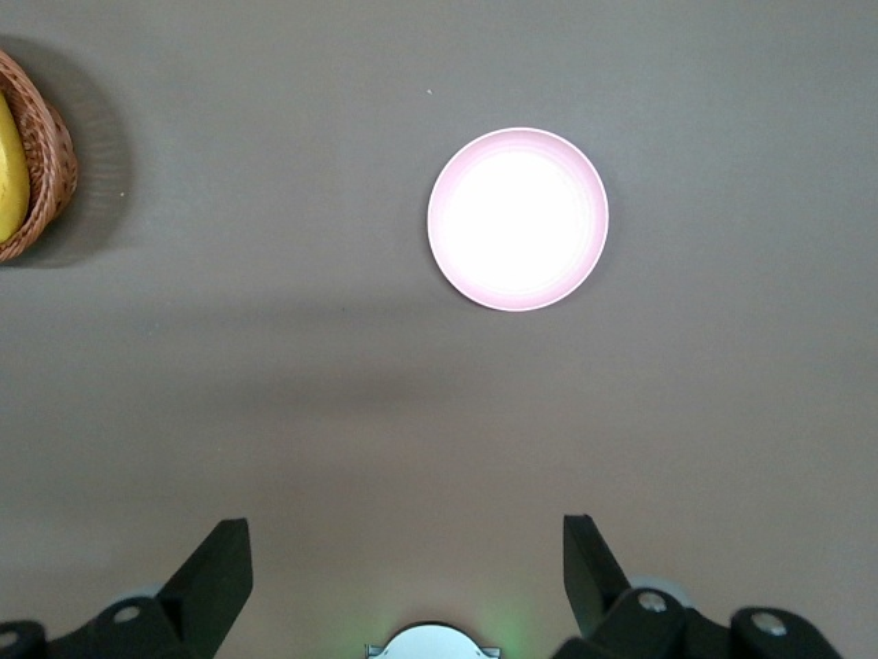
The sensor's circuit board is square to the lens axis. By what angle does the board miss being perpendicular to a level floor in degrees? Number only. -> 78
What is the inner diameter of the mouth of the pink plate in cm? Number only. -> 17.8
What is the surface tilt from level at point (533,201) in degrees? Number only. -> 0
